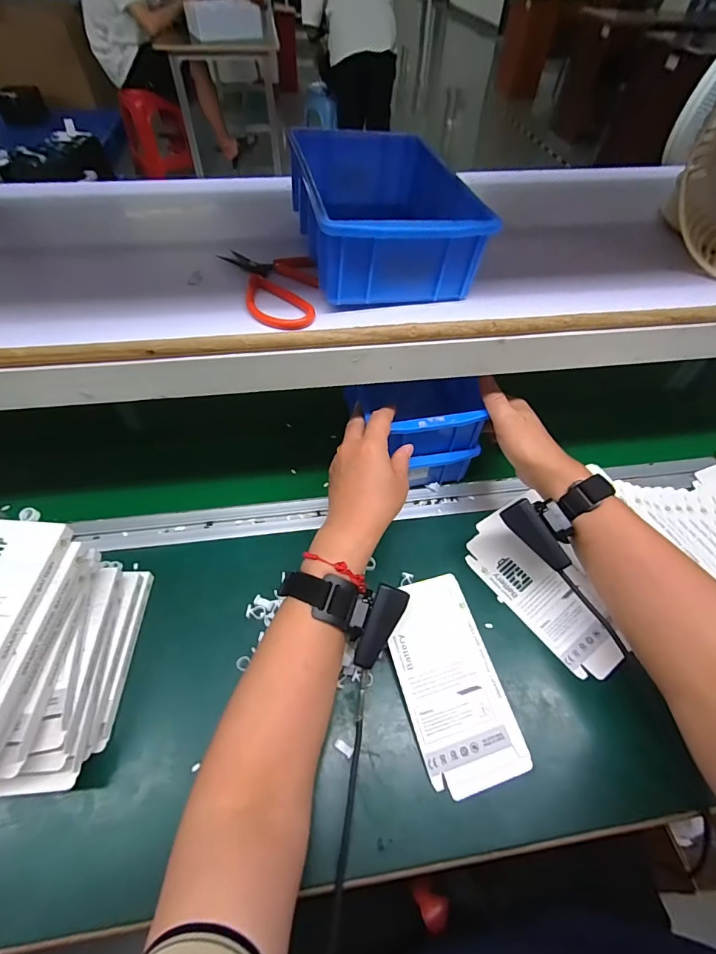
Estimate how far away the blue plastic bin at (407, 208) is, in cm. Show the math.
Edge pixels: (299, 218), (500, 220)
Actual size ~ 17.8 cm
Size in the image = sqrt((500 - 299)**2 + (220 - 218)**2) = 201 px
Focal length ~ 430 px
Depth = focal length * actual size / size in the image = 430 * 17.8 / 201 = 38.1 cm
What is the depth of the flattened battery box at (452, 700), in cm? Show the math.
Edge pixels: (406, 585), (488, 789)
Actual size ~ 20.0 cm
Size in the image = sqrt((488 - 406)**2 + (789 - 585)**2) = 220 px
Depth = focal length * actual size / size in the image = 430 * 20.0 / 220 = 39.1 cm
